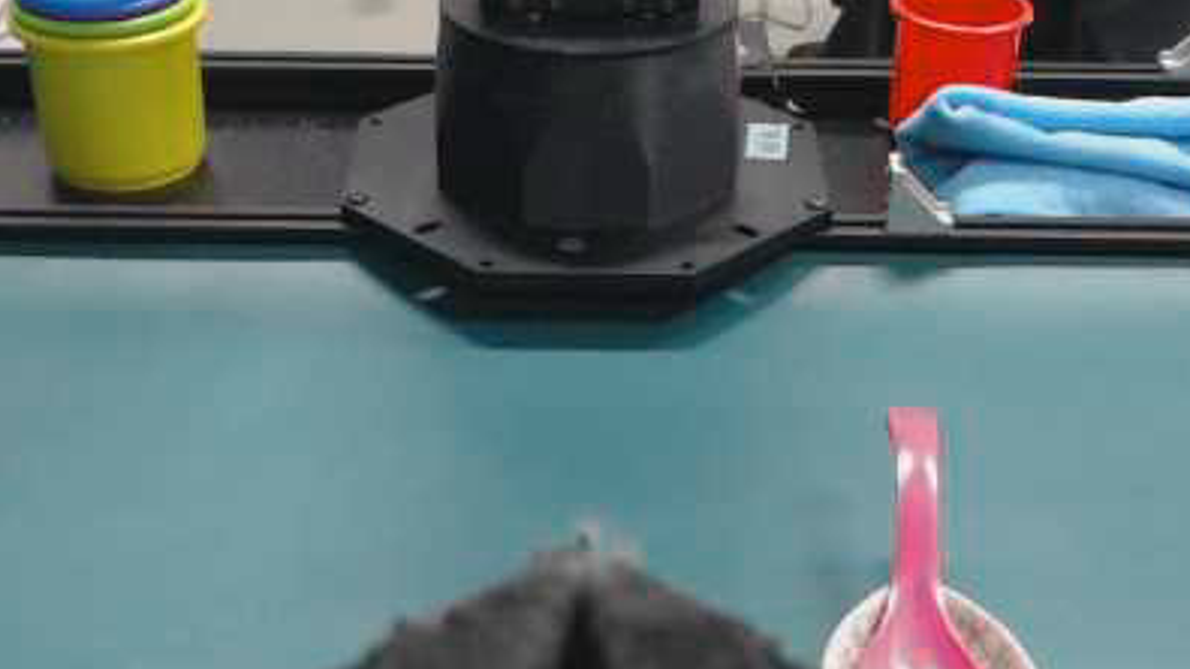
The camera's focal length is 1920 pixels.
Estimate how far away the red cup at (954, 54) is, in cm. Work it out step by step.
Actual size ≈ 5.6 cm
Endpoints: (893, 54), (1019, 54)
Size in pixels = 1019 - 893 = 126 px
Distance from the camera = focal length · actual size / size in pixels = 1920 · 5.6 / 126 = 85.3 cm
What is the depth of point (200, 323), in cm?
72.1
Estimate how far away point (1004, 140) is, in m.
0.818
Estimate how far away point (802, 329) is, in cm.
73.6
